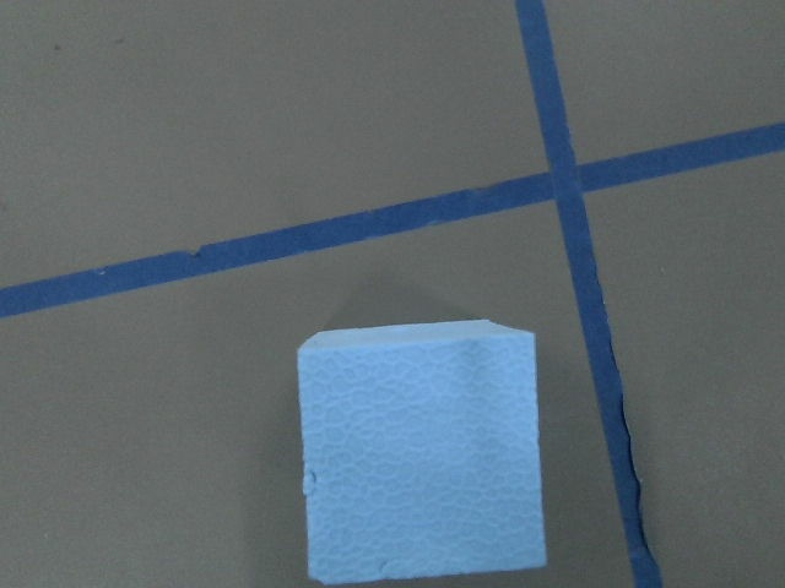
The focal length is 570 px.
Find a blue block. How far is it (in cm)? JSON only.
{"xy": [421, 434], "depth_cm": 14.4}
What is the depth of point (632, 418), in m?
0.205
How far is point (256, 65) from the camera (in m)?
0.199
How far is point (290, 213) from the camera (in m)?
0.201
